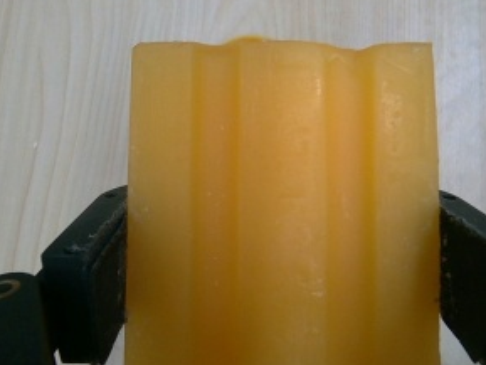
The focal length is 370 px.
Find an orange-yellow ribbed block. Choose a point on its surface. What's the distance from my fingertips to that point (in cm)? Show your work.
Where the fingertips would meet: pixel (273, 207), depth ~ 11.4 cm
Orange-yellow ribbed block: pixel (283, 283), depth ~ 7.3 cm
Ahead = object depth - fingertip depth = 7.3 - 11.4 = -4.1 cm
Right of the fingertips ~ -0.1 cm
Down from the fingertips ~ 1.3 cm
Total distance = sqrt(ahead**2 + right**2 + down**2) = sqrt((-4.1)**2 + (-0.1)**2 + 1.3**2) = 4.3 cm
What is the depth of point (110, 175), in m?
0.22
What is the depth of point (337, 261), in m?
0.07
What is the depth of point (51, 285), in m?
0.07
